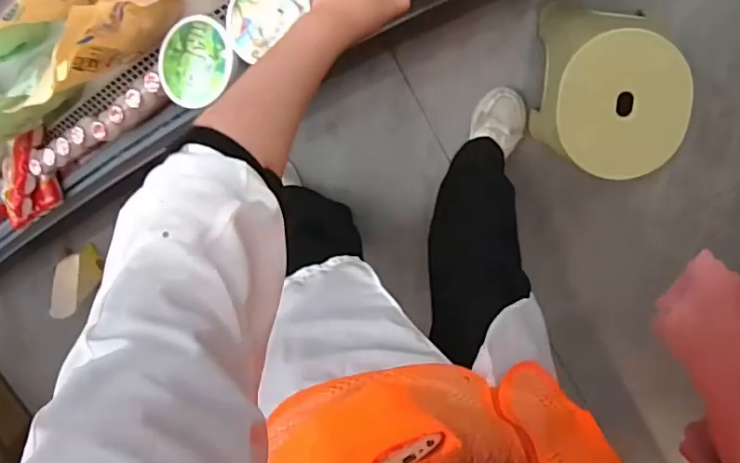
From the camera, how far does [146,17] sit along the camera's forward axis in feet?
2.12

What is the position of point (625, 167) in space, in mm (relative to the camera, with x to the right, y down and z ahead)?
(416, -99, 868)

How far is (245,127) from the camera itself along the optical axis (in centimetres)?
35.5

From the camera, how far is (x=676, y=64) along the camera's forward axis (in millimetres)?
767

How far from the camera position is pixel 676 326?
1.142 ft

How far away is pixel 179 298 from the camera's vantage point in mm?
238

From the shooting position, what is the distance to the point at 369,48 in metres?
1.04

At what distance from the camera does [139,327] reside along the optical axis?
0.719 ft

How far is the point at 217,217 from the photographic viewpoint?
0.914 ft

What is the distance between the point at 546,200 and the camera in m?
1.16
